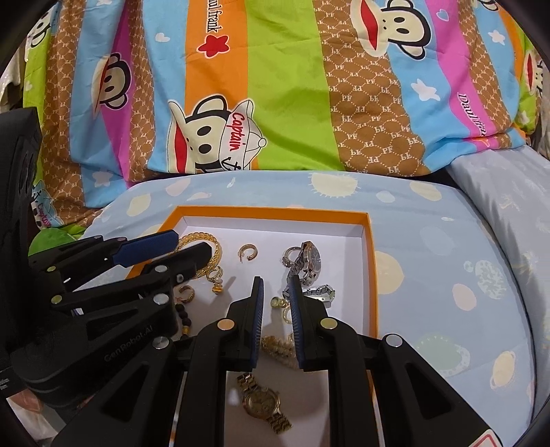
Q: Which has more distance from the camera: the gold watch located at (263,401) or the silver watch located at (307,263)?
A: silver watch
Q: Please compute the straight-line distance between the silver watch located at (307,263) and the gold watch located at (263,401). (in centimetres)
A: 10.9
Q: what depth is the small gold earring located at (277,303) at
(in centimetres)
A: 16.1
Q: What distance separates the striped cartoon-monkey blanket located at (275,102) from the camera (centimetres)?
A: 33.0
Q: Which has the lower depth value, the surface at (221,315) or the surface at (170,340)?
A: surface at (170,340)
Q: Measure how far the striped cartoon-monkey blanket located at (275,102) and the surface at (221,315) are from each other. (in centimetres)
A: 34.5
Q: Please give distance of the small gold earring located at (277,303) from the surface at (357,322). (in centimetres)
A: 6.4
